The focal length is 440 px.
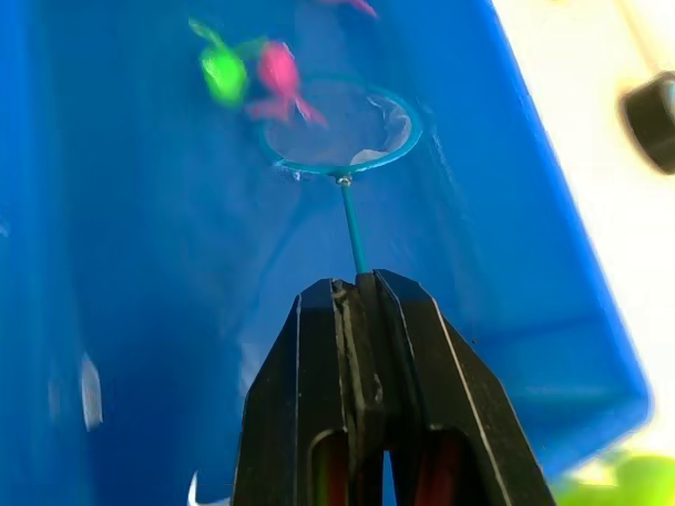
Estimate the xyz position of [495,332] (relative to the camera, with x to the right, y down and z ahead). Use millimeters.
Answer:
(74, 37, 204)

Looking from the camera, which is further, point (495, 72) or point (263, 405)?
point (495, 72)

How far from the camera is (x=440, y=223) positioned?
0.224 m

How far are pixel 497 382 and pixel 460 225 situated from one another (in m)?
0.165

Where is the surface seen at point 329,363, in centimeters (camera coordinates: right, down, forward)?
(-0.1, 1.6, 6.2)

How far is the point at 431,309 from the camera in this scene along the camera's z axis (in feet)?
0.239

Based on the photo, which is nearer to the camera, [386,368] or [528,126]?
[386,368]

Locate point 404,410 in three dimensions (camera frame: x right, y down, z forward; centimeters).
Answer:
(0.9, 2.2, 6.2)

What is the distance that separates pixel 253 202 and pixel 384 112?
0.071 m

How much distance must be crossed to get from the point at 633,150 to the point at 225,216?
0.370 metres

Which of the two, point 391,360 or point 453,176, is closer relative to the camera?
point 391,360

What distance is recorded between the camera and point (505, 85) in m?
0.192

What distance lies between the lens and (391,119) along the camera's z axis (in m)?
0.192

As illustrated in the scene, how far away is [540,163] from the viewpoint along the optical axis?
18.2cm

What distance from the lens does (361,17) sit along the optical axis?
0.781ft

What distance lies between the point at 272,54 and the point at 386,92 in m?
0.054

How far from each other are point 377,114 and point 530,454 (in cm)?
16.3

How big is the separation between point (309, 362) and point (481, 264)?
167mm

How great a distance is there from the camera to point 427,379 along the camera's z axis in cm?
6.1

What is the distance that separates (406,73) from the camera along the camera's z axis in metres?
0.235

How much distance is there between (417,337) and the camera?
0.066 metres
